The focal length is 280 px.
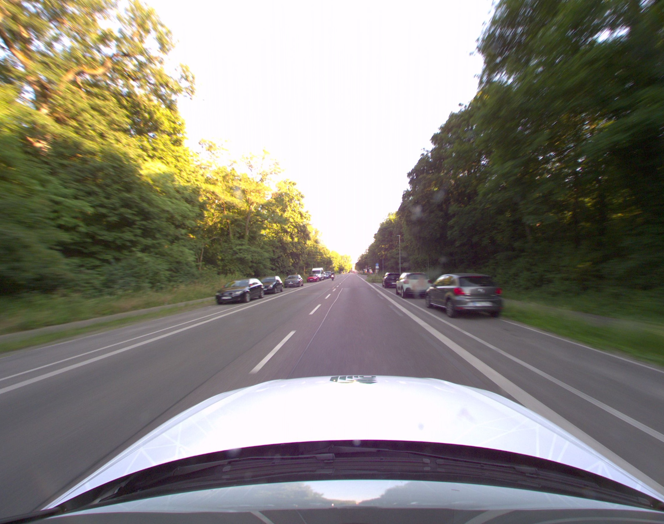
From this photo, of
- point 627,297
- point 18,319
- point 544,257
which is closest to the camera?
point 627,297

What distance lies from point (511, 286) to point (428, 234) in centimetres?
813

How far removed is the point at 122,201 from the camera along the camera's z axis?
19.0 meters

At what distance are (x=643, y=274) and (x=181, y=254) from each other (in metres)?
27.7

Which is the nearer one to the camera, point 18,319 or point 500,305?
point 500,305

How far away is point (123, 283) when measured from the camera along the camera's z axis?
17.3m

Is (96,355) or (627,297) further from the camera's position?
(627,297)

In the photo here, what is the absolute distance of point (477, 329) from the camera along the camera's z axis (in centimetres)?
696

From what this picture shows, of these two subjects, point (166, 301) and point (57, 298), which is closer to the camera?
point (57, 298)

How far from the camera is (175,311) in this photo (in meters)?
14.6

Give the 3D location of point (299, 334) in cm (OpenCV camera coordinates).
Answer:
(-77, 176, 697)

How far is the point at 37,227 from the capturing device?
13411 millimetres

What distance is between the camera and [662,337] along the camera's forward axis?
4.60 metres

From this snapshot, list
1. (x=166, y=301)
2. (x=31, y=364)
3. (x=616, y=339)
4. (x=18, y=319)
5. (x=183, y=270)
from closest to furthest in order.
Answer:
(x=616, y=339) → (x=31, y=364) → (x=18, y=319) → (x=166, y=301) → (x=183, y=270)

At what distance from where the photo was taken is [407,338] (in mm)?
6188

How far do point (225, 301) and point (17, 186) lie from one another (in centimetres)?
994

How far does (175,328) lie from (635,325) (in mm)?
11403

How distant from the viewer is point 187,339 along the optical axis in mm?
7152

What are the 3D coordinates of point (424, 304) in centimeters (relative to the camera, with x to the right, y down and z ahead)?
(420, 191, 1249)

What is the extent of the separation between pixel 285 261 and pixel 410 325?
49.7 meters

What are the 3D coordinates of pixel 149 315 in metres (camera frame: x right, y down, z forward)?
(-8.23, 2.42, 13.27)

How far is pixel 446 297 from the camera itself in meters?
9.33

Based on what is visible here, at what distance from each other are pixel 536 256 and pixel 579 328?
1054 centimetres
